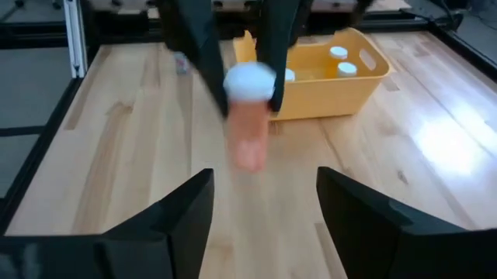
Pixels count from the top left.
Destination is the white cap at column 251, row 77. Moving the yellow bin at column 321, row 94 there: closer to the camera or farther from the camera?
Closer

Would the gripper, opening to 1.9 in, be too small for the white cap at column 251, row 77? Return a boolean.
False

